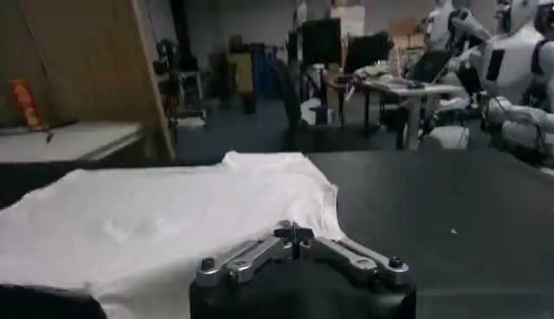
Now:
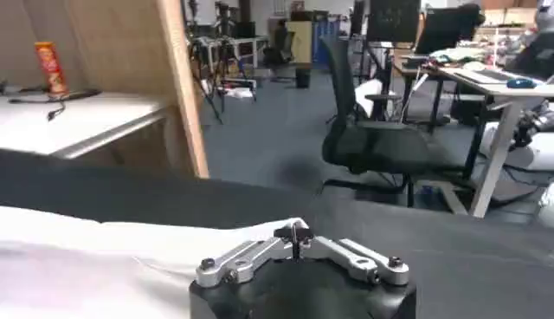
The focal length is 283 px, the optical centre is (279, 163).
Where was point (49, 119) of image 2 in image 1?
[48, 141]
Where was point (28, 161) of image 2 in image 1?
[60, 165]
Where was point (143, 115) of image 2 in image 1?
[128, 134]
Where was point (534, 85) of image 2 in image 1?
[424, 86]
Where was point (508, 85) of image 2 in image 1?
[408, 88]
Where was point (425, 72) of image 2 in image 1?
[352, 86]
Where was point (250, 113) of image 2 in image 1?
[205, 138]
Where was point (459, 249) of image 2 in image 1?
[371, 161]
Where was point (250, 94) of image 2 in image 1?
[202, 123]
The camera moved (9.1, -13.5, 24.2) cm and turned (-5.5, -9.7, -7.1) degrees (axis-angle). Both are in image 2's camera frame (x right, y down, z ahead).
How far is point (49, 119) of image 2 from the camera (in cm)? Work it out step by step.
Same point in image 1: (48, 141)
Lens distortion: small
With the camera's turn undone = (48, 141) rotated by (5.5, 9.7, 7.1) degrees = (121, 94)
Parallax in x = 121 - 49 = 72 px
Pixels from centre = 121 - 279 = -158 px
Depth = (focal length * move right - pixels from centre * move ahead) / parallax = (283 * 9.1 - (-158) * 24.2) / 72 = (2575.3 - (-3823.6)) / 72 = 6398.9 / 72 = 88.9 cm
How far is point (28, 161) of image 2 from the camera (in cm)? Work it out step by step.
Same point in image 1: (60, 165)
Lens distortion: small
With the camera's turn undone = (60, 165) rotated by (5.5, 9.7, 7.1) degrees = (130, 117)
Parallax in x = 130 - 28 = 102 px
Pixels from centre = 130 - 279 = -149 px
Depth = (focal length * move right - pixels from centre * move ahead) / parallax = (283 * 9.1 - (-149) * 24.2) / 102 = (2575.3 - (-3605.8)) / 102 = 6181.1 / 102 = 60.6 cm
